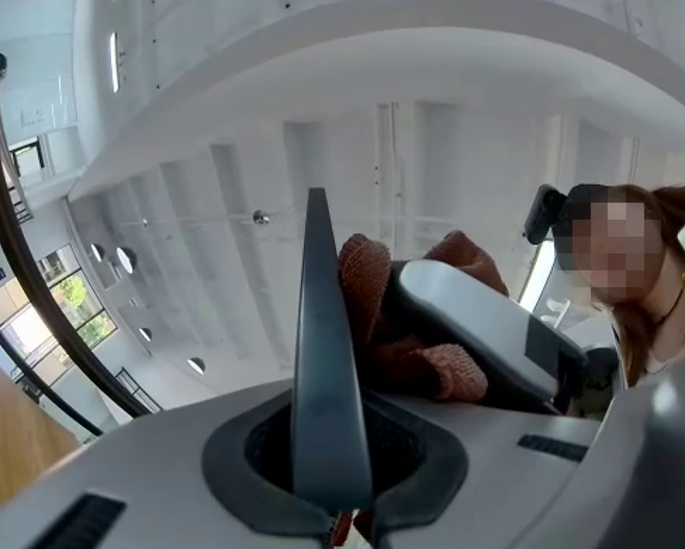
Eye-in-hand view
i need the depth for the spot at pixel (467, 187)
Approximately 2.05 meters.
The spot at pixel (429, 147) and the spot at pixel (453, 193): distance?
Approximately 0.56 meters.
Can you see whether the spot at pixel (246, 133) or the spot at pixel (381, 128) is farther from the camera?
The spot at pixel (246, 133).
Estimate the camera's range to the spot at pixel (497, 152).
Approximately 1.77 meters.
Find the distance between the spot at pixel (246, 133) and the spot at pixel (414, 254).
Approximately 2.83 meters.
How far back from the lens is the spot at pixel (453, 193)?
Approximately 2.13 meters.
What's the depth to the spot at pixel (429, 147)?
Approximately 1.98 meters.
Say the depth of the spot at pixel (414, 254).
Approximately 2.62 meters.
